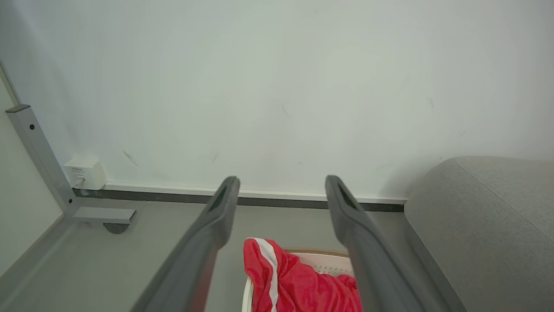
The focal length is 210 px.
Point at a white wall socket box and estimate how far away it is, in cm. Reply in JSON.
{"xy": [83, 167], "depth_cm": 62.3}
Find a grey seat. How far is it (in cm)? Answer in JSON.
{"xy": [479, 207], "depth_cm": 44.7}
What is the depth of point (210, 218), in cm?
8.3
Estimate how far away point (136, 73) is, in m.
0.53
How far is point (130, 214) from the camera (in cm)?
59.9
